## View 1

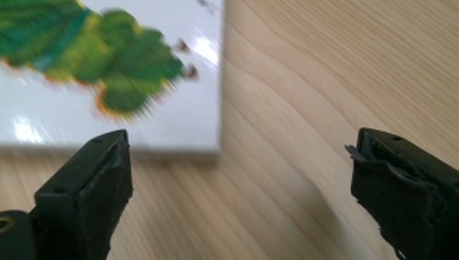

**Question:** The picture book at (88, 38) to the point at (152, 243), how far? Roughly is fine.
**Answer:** approximately 0.09 metres

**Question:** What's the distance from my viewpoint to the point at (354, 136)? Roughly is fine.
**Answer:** approximately 0.13 metres

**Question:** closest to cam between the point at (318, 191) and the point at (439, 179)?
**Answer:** the point at (439, 179)

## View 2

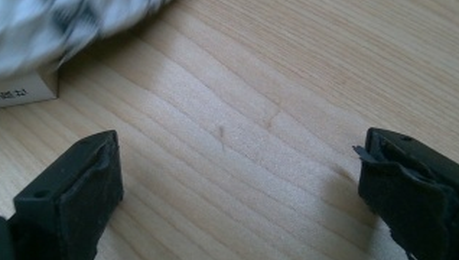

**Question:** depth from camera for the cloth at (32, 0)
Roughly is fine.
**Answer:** approximately 0.09 metres

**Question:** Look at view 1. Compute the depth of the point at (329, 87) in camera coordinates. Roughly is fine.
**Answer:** approximately 0.14 metres

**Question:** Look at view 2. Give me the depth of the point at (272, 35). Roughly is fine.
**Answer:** approximately 0.14 metres

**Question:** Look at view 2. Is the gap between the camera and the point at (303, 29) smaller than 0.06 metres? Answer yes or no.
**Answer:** no

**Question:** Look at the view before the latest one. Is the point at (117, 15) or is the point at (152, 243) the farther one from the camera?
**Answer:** the point at (117, 15)

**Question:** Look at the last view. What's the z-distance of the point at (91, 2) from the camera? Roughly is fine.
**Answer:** approximately 0.10 metres

